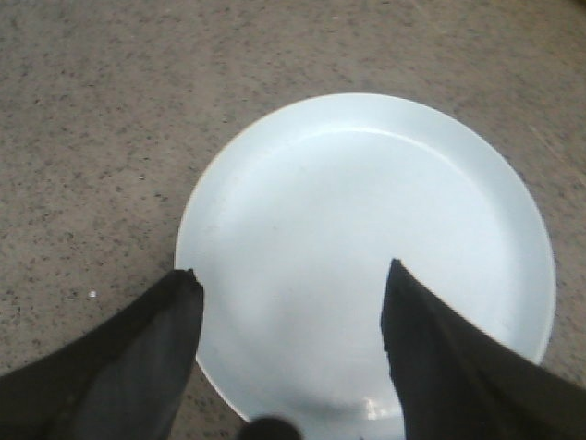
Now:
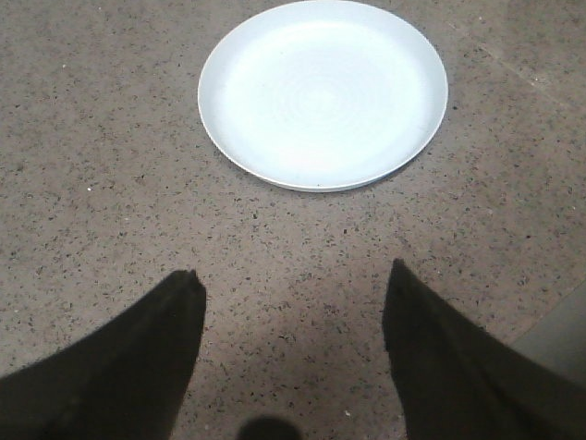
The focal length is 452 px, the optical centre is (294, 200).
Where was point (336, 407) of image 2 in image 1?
out of view
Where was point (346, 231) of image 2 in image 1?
out of view
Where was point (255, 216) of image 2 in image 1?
out of view
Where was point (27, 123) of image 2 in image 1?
out of view
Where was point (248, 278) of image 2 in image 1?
out of view
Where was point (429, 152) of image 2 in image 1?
hidden
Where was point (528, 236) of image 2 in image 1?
out of view
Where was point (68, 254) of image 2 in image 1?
out of view
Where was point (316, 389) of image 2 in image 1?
out of view
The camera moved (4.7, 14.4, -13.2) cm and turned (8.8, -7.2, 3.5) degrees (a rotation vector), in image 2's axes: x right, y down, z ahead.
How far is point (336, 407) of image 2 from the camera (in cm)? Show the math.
Match in image 1: out of view, so can't triangulate
Estimated depth ≈ 24.8 cm
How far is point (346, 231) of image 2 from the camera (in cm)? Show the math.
Match in image 1: out of view, so can't triangulate
Estimated depth ≈ 29.9 cm
